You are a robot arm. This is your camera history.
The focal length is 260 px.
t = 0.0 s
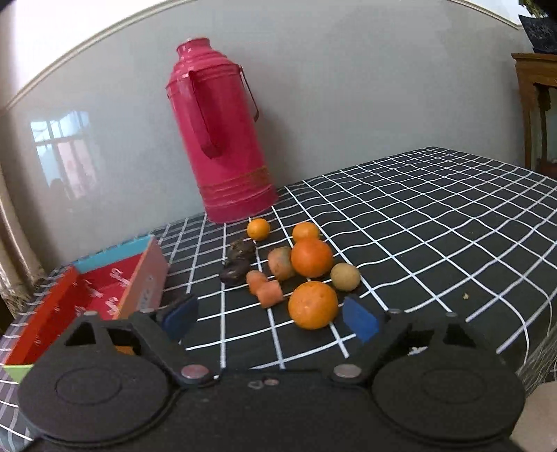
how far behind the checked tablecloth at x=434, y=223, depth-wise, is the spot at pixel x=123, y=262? approx. 6.3 cm
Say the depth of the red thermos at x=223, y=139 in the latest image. approx. 40.6 cm
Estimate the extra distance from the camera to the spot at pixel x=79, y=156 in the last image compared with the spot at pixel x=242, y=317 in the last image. approx. 25.6 cm
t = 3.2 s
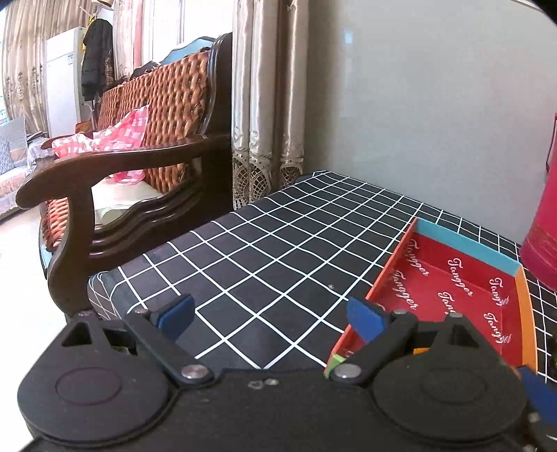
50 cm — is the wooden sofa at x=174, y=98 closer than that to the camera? no
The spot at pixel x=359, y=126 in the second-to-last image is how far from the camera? approx. 57.6 cm
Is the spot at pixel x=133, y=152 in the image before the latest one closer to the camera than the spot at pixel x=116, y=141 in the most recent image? yes
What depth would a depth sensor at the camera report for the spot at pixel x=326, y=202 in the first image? approx. 43.6 cm
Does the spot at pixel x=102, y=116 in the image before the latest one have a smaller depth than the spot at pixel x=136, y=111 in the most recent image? yes
